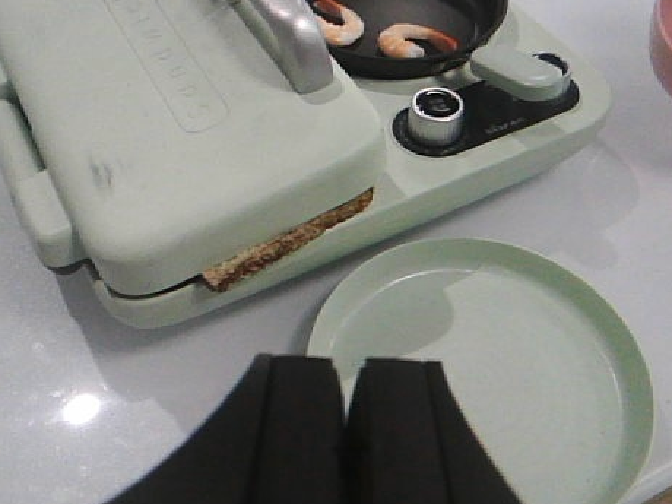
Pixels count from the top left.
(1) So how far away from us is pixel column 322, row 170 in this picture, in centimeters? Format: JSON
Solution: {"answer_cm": 36.0}
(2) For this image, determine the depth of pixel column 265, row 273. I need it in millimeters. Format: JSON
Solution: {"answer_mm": 389}
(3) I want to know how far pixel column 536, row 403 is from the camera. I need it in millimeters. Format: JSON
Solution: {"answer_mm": 389}
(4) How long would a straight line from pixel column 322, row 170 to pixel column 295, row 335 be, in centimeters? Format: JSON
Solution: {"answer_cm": 11.0}
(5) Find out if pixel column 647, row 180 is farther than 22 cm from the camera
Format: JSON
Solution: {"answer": true}
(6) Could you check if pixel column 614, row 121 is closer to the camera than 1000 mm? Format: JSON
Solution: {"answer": true}
